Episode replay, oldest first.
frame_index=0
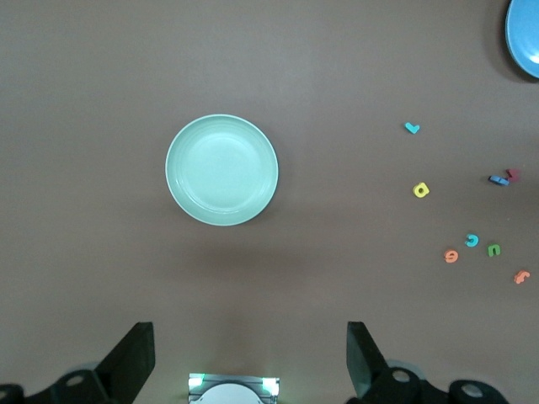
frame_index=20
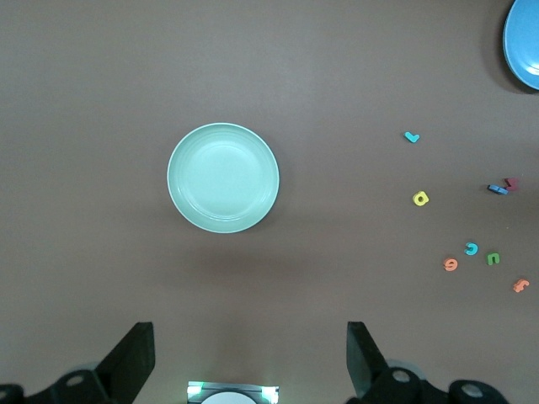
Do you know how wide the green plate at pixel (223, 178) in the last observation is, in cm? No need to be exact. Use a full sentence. From the image, the width of the green plate at pixel (223, 178) in the last observation is estimated at 20 centimetres.
